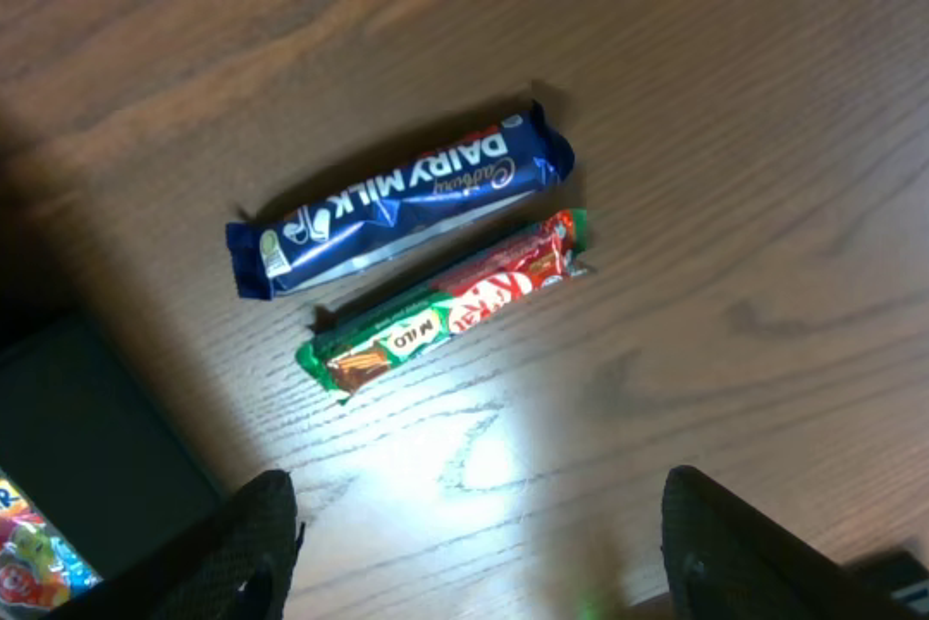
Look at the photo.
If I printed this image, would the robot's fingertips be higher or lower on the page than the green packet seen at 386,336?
lower
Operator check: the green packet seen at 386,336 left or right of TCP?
left
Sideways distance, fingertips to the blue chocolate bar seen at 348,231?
50mm to the left
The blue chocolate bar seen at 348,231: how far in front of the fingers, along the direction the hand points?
143mm
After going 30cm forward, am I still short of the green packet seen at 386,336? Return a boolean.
false
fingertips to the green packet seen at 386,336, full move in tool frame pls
38mm to the left; 41mm down; 143mm forward
